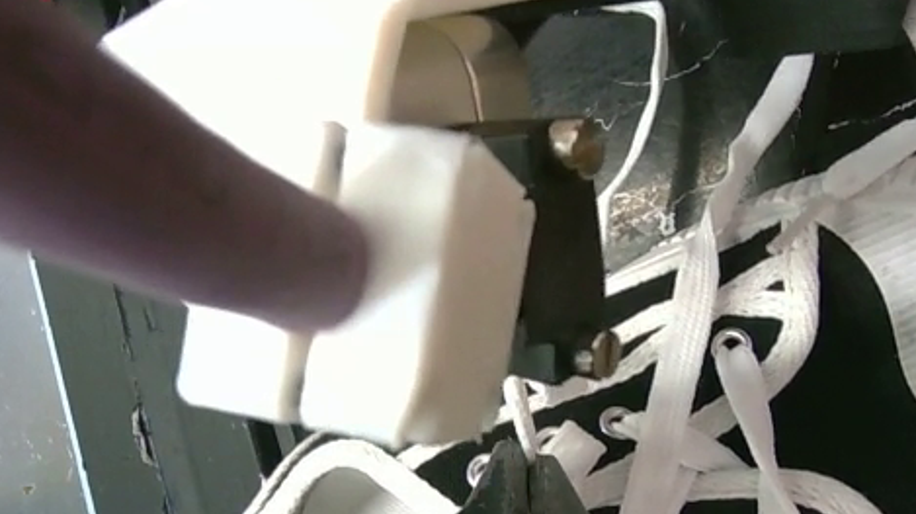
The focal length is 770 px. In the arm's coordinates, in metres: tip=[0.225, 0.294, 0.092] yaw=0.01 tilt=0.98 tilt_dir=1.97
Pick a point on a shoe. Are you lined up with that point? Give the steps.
Shoe: pixel (885, 382)
Going straight down, the gripper lands at: (671, 436)
Gap right in the picture ≈ 0.060 m
Gap up in the picture ≈ 0.016 m
Picture right, in the arm's axes = (cos(yaw), sin(yaw)) = (cos(0.01), sin(0.01)) = (1.000, 0.010)
Picture up, in the arm's axes = (-sin(yaw), cos(yaw)) = (-0.010, 1.000)
Move = gap right * picture right + gap up * picture up = 0.060 * (1.000, 0.010) + 0.016 * (-0.010, 1.000) = (0.060, 0.017) m
Goal = tip + move = (0.225, 0.294) + (0.060, 0.017) = (0.285, 0.311) m
Distance to move = sqrt(0.060^2 + 0.017^2) = 0.062 m
Lined up (within 0.02 m)? 0.062 >= 0.02, so no
